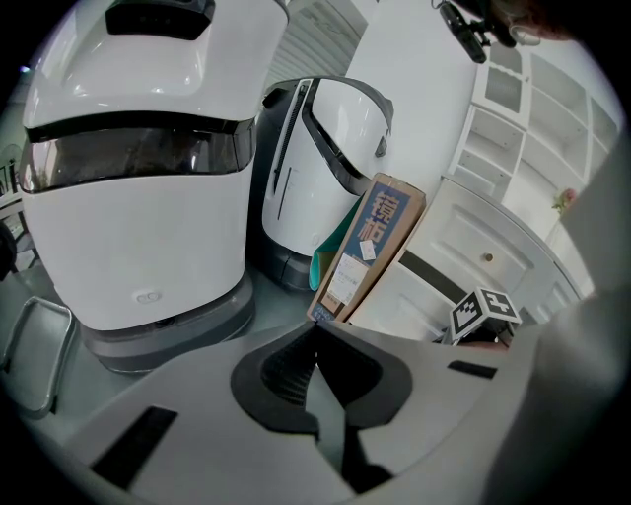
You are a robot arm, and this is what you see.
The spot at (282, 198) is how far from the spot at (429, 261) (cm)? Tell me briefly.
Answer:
Approximately 59.5 cm.
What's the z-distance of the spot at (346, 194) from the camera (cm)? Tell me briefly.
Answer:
Depth: 58.4 cm.
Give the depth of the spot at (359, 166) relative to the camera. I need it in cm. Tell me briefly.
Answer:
It's roughly 54.6 cm from the lens.
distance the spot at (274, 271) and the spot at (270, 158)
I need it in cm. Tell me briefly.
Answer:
Just about 56.6 cm.
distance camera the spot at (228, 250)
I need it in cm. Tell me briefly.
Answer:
It's about 34.7 cm away.
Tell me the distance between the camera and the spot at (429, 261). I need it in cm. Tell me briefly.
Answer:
The camera is 34.7 cm from the spot at (429, 261).
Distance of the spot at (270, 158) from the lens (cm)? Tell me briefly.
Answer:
Roughly 61.3 cm from the viewpoint.
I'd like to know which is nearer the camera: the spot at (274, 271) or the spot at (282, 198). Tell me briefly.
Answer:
The spot at (282, 198), it seems.
